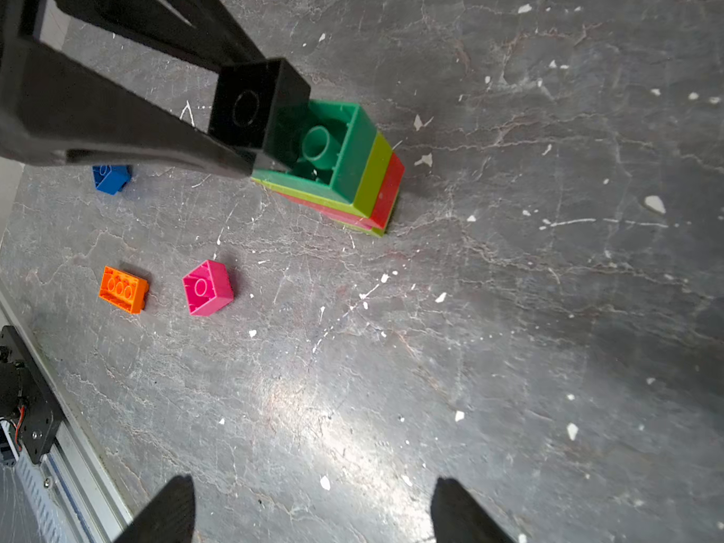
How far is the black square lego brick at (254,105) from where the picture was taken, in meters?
0.136
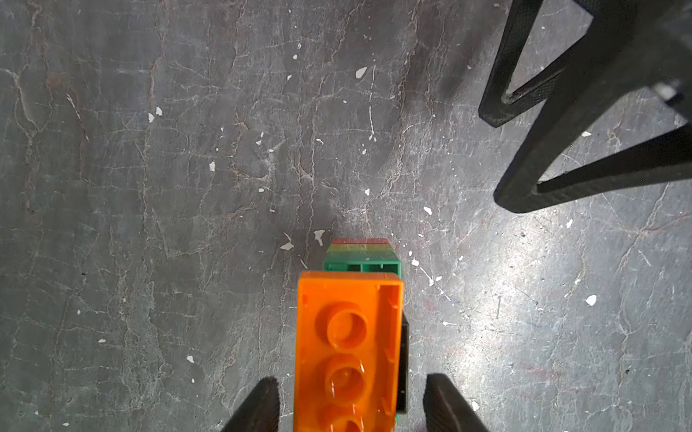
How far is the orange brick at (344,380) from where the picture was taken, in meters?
0.089
